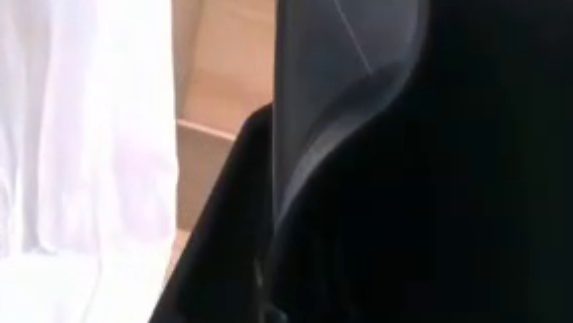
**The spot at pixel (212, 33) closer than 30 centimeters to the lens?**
No

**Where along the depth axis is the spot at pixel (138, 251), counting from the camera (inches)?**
14 inches

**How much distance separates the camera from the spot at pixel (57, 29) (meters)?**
0.32 meters

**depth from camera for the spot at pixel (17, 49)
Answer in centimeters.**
33 centimeters

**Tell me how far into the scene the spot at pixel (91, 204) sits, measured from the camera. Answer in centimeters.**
35 centimeters

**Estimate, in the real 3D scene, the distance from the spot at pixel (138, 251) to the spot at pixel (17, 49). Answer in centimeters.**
12 centimeters

